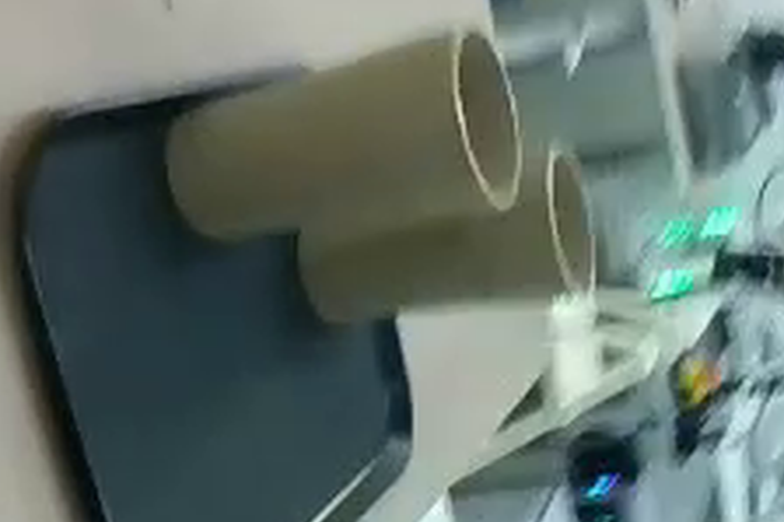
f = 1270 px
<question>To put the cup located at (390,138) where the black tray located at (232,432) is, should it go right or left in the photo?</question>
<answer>left</answer>
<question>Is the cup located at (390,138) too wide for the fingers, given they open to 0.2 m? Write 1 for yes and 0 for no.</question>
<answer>0</answer>
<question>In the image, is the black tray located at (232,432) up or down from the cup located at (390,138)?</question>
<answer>down</answer>
